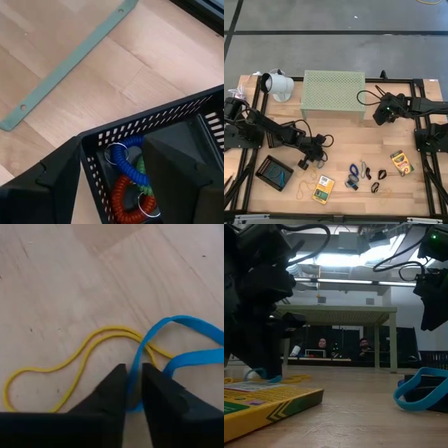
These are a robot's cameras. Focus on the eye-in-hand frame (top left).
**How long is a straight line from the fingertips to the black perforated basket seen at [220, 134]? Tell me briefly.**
It's 15.6 cm.

